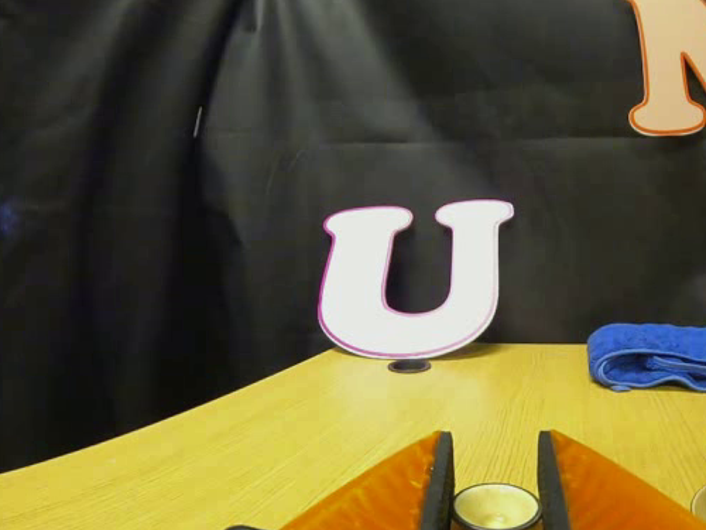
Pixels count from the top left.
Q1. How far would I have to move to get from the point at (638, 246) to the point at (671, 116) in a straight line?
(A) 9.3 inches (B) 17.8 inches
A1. A

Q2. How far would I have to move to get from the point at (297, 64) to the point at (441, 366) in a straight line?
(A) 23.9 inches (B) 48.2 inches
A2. A

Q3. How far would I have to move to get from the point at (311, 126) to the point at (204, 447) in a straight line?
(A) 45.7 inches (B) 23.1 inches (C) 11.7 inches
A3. B

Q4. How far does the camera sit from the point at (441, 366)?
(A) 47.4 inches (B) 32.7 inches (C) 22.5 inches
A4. C

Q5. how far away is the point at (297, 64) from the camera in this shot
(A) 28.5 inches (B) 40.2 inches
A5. A

